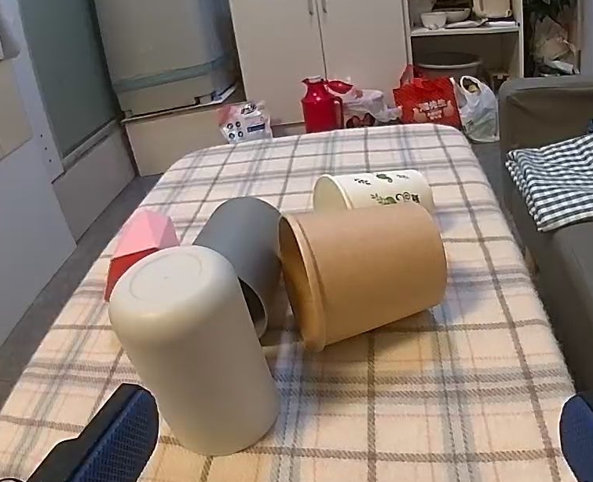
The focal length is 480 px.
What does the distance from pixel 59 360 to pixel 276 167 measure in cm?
34.1

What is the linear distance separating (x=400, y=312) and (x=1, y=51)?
1.457 m

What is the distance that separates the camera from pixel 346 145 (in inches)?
23.86

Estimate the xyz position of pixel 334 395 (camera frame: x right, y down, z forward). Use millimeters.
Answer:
(21, 91, 276)

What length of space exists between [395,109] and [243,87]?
0.693m

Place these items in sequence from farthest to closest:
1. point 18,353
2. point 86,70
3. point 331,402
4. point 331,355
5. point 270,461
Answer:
point 86,70
point 18,353
point 331,355
point 331,402
point 270,461

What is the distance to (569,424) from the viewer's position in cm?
9.3

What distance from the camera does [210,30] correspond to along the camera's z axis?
1.859 meters

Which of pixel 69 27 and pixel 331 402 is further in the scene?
pixel 69 27

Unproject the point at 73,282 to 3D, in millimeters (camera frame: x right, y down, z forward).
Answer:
(-736, 131, 1467)

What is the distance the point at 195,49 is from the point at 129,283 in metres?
1.810

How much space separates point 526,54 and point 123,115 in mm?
1836

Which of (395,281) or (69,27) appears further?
(69,27)

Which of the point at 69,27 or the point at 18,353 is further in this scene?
the point at 69,27

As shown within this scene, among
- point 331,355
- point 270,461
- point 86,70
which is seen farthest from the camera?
point 86,70

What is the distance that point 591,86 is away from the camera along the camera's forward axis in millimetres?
906

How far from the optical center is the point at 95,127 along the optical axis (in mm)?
1890

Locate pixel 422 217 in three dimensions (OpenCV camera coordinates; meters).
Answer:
(0.078, -0.015, 0.294)

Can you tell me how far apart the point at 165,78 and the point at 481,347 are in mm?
1909

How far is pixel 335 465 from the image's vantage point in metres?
0.235

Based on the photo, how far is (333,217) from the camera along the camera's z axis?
0.288 m

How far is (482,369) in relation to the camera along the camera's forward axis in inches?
10.53

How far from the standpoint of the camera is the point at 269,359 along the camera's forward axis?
0.312 m
